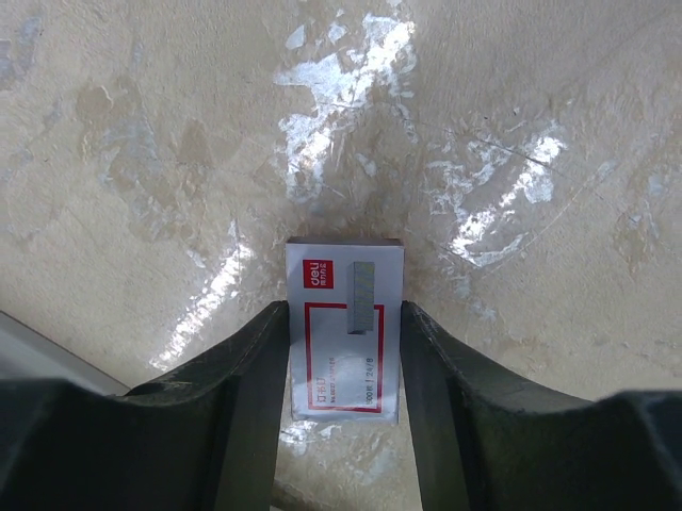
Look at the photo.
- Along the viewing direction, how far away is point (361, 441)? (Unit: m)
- Roughly 0.177 m.
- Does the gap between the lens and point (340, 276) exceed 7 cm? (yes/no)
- yes
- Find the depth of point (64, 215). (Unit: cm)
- 15.6 cm, roughly.
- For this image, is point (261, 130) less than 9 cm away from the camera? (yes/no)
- no
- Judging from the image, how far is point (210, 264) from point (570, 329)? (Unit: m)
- Just about 0.139 m.
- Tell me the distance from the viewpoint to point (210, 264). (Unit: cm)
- About 15.9 cm from the camera.
